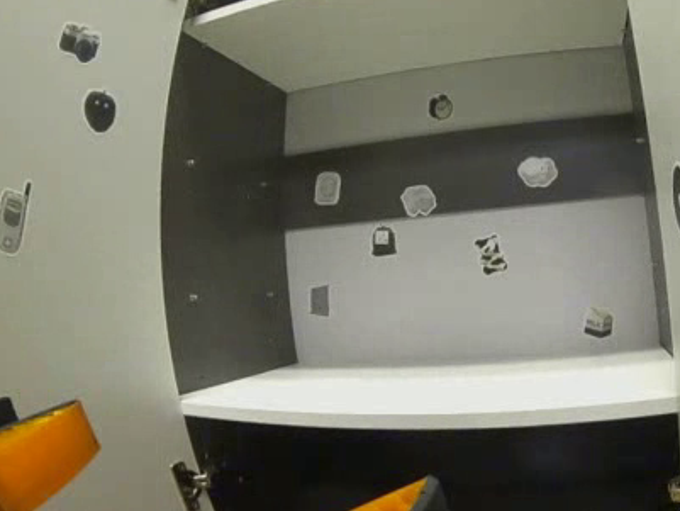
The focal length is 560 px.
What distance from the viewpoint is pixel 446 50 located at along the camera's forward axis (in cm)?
64.8

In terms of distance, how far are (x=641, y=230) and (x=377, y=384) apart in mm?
388

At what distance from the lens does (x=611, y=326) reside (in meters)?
0.605

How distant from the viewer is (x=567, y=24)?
0.552 m

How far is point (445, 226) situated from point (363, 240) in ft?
0.385

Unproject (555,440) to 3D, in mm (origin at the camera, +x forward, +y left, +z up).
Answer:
(577, -240, -259)

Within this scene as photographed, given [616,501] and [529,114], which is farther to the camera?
[529,114]

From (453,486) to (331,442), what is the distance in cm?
17.8

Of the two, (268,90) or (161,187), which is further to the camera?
(268,90)

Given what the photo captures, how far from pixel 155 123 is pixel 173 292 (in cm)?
19.4

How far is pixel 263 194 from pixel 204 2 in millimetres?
300

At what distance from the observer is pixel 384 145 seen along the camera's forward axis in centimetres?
73.5

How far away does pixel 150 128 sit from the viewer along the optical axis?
1.732ft

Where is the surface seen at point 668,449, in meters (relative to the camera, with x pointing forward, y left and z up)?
(0.515, -0.365, -0.275)

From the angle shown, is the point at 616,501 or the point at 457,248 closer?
the point at 616,501

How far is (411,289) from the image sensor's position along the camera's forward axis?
71.6cm

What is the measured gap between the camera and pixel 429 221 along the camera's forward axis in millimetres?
706

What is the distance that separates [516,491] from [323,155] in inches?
22.36

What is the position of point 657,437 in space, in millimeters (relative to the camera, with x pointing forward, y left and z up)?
(523, -352, -256)

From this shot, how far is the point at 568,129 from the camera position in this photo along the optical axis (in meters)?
0.628

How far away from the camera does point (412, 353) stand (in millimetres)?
715
